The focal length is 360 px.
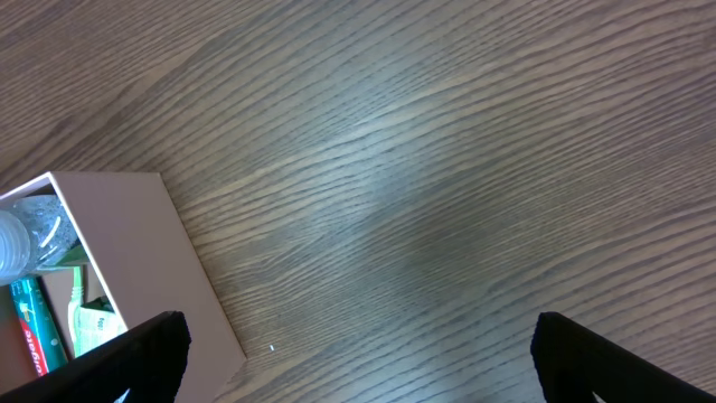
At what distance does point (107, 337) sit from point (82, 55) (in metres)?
0.250

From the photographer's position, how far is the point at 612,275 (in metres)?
0.283

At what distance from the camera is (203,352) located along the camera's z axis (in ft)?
0.903

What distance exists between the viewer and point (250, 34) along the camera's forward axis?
0.305m

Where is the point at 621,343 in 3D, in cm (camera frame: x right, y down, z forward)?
(21.2, 11.4, 28.5)

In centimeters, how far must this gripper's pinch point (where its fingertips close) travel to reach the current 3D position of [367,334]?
22.8

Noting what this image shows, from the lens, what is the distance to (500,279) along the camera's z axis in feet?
0.962

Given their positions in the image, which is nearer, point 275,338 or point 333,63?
point 333,63

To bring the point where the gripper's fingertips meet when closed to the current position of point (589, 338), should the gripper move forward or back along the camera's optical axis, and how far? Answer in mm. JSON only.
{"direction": "back", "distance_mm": 20}

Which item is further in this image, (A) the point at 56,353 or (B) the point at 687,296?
(A) the point at 56,353

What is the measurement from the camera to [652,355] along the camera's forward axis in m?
0.283

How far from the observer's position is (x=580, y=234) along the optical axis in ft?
0.932

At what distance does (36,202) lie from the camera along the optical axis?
0.739ft

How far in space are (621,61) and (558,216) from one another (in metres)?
0.127

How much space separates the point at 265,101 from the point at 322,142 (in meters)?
0.061

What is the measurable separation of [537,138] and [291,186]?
7.97 inches

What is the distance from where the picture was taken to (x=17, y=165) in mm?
338

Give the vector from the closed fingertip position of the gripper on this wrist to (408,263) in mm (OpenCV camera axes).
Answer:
(45, 18, 206)

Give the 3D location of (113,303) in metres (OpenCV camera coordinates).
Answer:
(-0.150, 0.065, 0.224)

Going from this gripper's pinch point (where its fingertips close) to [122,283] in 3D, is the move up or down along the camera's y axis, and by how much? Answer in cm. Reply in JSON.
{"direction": "down", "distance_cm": 2.0}

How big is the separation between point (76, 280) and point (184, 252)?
113 mm

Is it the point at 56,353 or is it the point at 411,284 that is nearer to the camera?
the point at 411,284

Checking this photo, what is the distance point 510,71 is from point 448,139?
0.233ft

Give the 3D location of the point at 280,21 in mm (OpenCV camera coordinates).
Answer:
(-62, -149, 302)

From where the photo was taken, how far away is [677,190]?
27.4 cm
